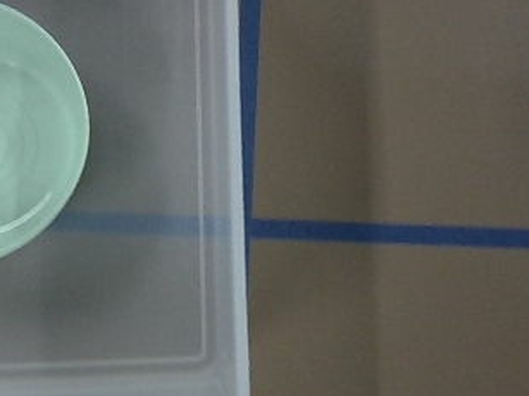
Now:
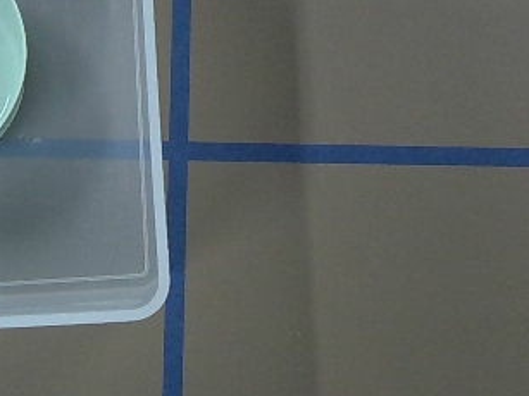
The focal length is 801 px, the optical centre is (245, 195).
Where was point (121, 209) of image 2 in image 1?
[179, 291]
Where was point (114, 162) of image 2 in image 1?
[175, 240]
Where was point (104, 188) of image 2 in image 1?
[161, 268]
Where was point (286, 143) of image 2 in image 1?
[356, 223]
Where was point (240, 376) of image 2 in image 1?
out of view
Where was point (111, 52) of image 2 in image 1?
[171, 121]
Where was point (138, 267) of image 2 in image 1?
[197, 354]
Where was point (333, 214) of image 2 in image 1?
[405, 300]
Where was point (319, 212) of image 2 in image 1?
[390, 298]
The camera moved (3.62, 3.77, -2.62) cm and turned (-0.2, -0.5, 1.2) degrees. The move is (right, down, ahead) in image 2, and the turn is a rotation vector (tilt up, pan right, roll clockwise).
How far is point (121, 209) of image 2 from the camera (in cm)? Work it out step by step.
Same point in image 1: (179, 291)
Lens distortion: small
With the camera's turn undone = (179, 291) rotated by (0.2, 0.5, -1.2) degrees = (188, 289)
Disparity in y = 289 - 209 = 80 px
Pixels from centre = 289 - 195 = 94 px
Depth = (focal length · move down - pixels from centre · move ahead) / disparity = (801 · 3.77 - 94 · (-2.62)) / 80 = (3019.77 - (-246.28)) / 80 = 3266.05 / 80 = 40.8 cm
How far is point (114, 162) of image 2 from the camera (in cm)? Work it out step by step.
Same point in image 1: (175, 240)
Lens distortion: small
With the camera's turn undone = (175, 240) rotated by (0.2, 0.5, -1.2) degrees = (183, 239)
Disparity in y = 239 - 162 = 77 px
Pixels from centre = 239 - 195 = 44 px
Depth = (focal length · move down - pixels from centre · move ahead) / disparity = (801 · 3.77 - 44 · (-2.62)) / 77 = (3019.77 - (-115.28)) / 77 = 3135.05 / 77 = 40.7 cm
